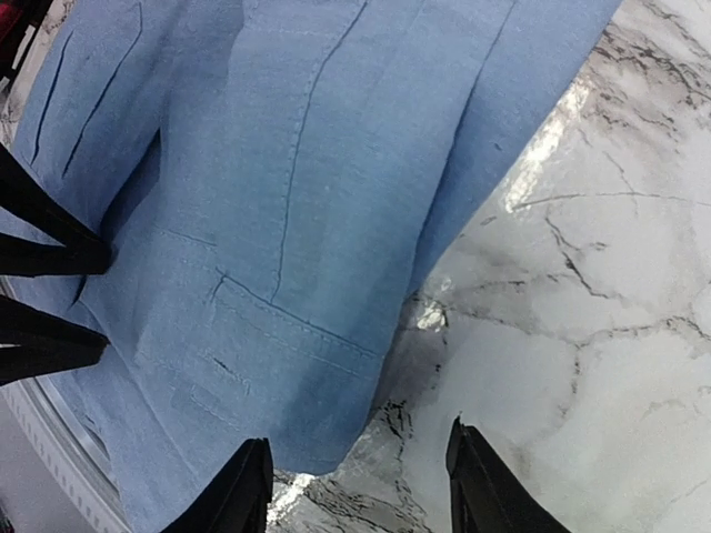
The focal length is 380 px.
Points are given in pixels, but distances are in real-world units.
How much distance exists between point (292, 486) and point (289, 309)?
0.077 m

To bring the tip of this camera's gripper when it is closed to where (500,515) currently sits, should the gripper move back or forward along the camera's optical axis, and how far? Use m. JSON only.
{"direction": "back", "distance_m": 0.035}

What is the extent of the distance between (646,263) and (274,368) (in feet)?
0.361

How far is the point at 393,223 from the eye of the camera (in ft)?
0.297

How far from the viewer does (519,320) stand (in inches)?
3.85

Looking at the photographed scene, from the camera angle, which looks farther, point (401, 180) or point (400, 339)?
point (400, 339)

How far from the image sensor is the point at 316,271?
9.7cm

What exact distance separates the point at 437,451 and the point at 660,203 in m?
0.100

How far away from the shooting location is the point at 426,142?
0.086m

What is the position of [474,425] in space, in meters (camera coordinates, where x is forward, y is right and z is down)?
(0.103, 0.038, 0.049)

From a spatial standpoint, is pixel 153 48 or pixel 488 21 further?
pixel 153 48

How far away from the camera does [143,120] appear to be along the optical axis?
12.7 cm

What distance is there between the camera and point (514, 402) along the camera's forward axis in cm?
9.9

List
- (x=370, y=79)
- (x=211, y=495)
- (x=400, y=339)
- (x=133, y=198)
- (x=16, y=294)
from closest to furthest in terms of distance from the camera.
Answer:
(x=211, y=495) < (x=370, y=79) < (x=400, y=339) < (x=133, y=198) < (x=16, y=294)

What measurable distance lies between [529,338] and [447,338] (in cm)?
2.4

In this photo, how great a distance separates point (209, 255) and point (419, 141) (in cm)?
7.2

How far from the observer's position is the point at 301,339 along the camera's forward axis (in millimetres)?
102

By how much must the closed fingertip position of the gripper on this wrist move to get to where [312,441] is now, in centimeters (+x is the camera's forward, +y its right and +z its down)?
(1.5, -1.1, 0.3)

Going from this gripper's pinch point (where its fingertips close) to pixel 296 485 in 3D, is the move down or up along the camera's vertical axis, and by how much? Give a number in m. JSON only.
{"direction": "down", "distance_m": 0.032}

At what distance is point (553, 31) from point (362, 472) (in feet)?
0.492

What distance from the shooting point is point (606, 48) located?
0.082m

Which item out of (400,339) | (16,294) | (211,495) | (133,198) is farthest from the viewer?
(16,294)

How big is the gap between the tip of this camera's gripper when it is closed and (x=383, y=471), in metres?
0.029

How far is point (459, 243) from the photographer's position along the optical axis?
4.03 inches

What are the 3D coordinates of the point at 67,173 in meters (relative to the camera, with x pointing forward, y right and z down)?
(0.148, -0.135, -0.043)

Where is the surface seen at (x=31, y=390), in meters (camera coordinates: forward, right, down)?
(0.207, -0.234, 0.094)
